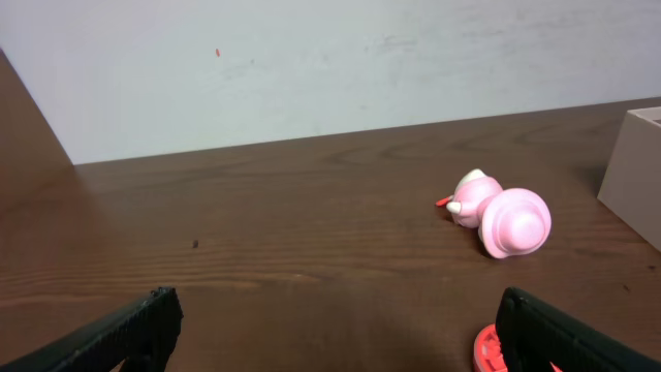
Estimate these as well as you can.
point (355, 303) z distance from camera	298 mm
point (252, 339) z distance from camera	281 mm
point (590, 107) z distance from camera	570 mm
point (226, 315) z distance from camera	306 mm
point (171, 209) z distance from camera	479 mm
